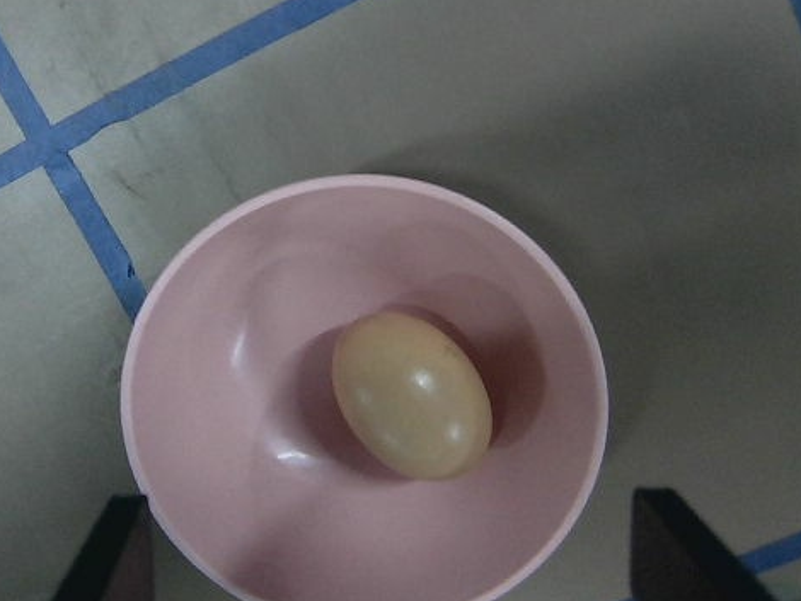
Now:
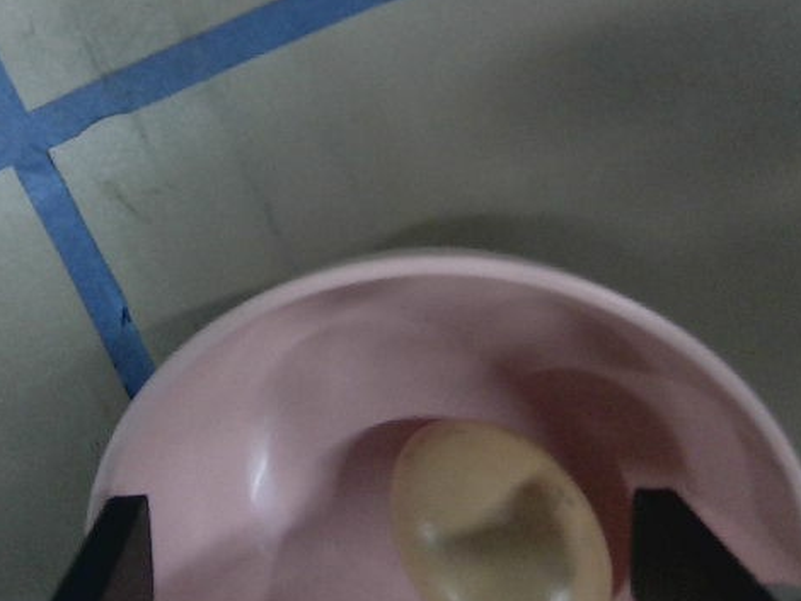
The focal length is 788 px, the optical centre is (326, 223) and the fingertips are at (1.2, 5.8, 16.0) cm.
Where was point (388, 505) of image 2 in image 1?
[333, 385]
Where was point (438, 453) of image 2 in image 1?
[362, 335]
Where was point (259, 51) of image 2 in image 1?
[215, 70]
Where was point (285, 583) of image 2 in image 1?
[265, 457]
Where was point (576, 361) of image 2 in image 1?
[453, 266]
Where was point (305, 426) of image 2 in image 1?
[270, 339]
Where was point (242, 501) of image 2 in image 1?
[228, 399]
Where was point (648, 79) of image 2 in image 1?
[481, 69]
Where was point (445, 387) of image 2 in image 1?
[368, 300]
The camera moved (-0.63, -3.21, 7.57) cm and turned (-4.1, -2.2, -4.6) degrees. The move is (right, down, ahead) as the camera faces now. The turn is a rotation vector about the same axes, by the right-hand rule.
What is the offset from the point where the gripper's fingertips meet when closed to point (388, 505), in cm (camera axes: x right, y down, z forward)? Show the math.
Same point in image 1: (333, 385)
Lens distortion: small
With the camera's turn undone = (333, 385) rotated by (4.1, 2.2, 4.6) degrees = (352, 328)
Shift in y = 328 - 505 = -177 px
Pixels from centre = 328 - 223 = 105 px
Depth = (focal length × move down - pixels from centre × move ahead) / shift = (788 × (-3.21) - 105 × 7.57) / (-177) = (-2529.48 - 794.85) / (-177) = -3324.33 / (-177) = 18.8 cm
Right of the camera = (x - centre x) × depth / focal length = (388 - 326) × 18.8 / 788 = 1.5 cm
Down from the camera = (y - centre y) × depth / focal length = (505 - 223) × 18.8 / 788 = 6.7 cm
Offset = (right, down, depth) - fingertips = (1.5, 6.7, 18.8) - (1.2, 5.8, 16.0) = (0.3, 0.9, 2.8) cm
Between the fingers? no
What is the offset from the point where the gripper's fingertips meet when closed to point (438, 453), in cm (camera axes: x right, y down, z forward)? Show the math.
Same point in image 1: (362, 335)
Lens distortion: small
With the camera's turn undone = (362, 335) rotated by (4.1, 2.2, 4.6) degrees = (385, 282)
Shift in y = 282 - 453 = -171 px
Pixels from centre = 282 - 223 = 59 px
Depth = (focal length × move down - pixels from centre × move ahead) / shift = (788 × (-3.21) - 59 × 7.57) / (-171) = (-2529.48 - 446.63) / (-171) = -2976.11 / (-171) = 17.4 cm
Right of the camera = (x - centre x) × depth / focal length = (438 - 326) × 17.4 / 788 = 2.5 cm
Down from the camera = (y - centre y) × depth / focal length = (453 - 223) × 17.4 / 788 = 5.1 cm
Offset = (right, down, depth) - fingertips = (2.5, 5.1, 17.4) - (1.2, 5.8, 16.0) = (1.3, -0.7, 1.4) cm
Between the fingers? maybe
